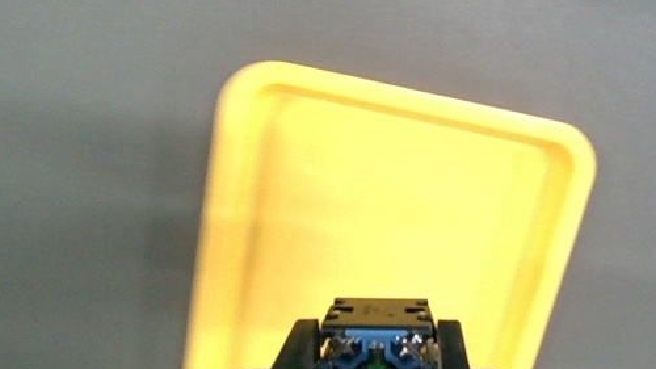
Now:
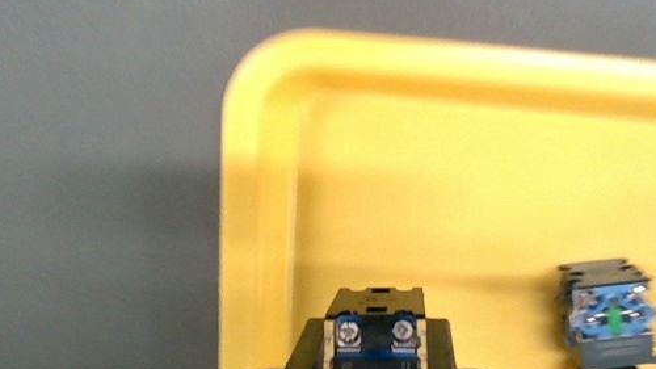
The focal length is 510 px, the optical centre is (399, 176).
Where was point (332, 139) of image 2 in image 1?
[286, 125]
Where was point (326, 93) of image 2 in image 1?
[285, 96]
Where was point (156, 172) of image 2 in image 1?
[165, 134]
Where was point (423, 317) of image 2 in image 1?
moved
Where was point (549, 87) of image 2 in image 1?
[419, 110]
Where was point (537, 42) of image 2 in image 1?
[419, 80]
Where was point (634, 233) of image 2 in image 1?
[467, 200]
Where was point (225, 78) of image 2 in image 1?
[219, 78]
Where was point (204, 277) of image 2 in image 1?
[191, 206]
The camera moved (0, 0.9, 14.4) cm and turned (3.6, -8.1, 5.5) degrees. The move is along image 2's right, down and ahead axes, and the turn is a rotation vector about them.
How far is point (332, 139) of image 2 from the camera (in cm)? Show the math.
Match in image 1: (286, 125)
Lens distortion: small
Without the rotation = (286, 125) rotated by (-3.6, 8.1, -5.5) degrees = (357, 165)
Disparity in y = 165 − 139 = 26 px
Pixels from centre = 165 − 176 = -11 px
Depth = (focal length × move down − pixels from centre × move ahead) / disparity = (510 × 0.9 − (-11) × 14.4) / 26 = (459 − (-158.4)) / 26 = 617.4 / 26 = 23.7 cm
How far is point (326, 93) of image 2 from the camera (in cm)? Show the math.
Match in image 1: (285, 96)
Lens distortion: small
Without the rotation = (285, 96) rotated by (-3.6, 8.1, -5.5) degrees = (354, 137)
Disparity in y = 137 − 93 = 44 px
Pixels from centre = 137 − 176 = -39 px
Depth = (focal length × move down − pixels from centre × move ahead) / disparity = (510 × 0.9 − (-39) × 14.4) / 44 = (459 − (-561.6)) / 44 = 1020.6 / 44 = 23.2 cm
